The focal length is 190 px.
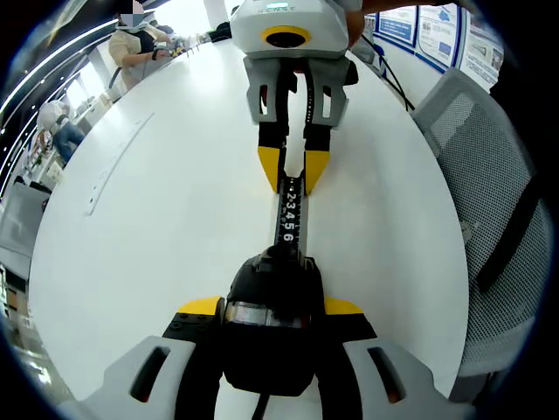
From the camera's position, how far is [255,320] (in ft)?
0.221

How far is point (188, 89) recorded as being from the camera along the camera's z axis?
0.389 meters

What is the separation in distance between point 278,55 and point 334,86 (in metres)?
0.052

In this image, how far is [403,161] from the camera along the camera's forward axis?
20.0 centimetres

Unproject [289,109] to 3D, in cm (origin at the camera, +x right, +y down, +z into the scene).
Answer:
(2.4, -16.8, 26.7)

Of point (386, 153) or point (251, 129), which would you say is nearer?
point (386, 153)

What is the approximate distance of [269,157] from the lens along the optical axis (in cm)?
16.5

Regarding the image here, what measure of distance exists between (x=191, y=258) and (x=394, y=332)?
8.21 inches

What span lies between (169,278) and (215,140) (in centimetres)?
19.6

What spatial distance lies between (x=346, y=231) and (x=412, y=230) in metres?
0.080

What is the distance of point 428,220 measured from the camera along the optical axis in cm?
16.0

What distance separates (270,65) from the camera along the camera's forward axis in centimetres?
12.1

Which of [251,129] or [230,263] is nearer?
[230,263]

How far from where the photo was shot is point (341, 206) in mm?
180

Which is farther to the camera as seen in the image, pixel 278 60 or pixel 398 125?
pixel 398 125

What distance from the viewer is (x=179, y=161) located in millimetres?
237

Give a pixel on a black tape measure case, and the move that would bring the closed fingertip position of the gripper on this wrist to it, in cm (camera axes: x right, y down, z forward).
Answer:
(272, 326), offset (-0.5, -1.2, -5.0)

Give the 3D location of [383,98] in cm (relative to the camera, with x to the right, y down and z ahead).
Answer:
(22.7, -23.9, 28.1)
